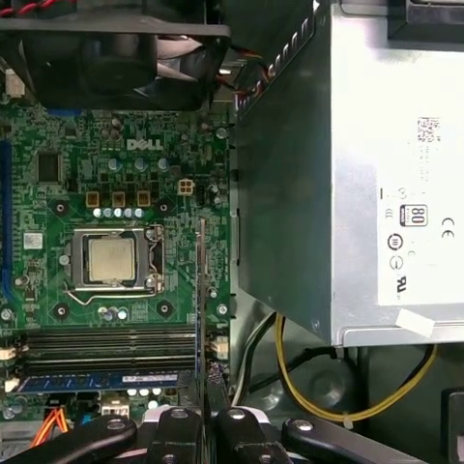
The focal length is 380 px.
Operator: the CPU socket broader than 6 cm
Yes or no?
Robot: No
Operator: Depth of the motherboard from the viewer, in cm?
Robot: Approximately 27.8 cm
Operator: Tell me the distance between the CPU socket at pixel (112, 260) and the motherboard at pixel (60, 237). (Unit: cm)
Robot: Approximately 4.2 cm
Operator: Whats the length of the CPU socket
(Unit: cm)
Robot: Approximately 6.7 cm
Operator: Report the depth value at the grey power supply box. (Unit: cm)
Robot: Approximately 14.9 cm
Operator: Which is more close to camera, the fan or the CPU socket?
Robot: The fan
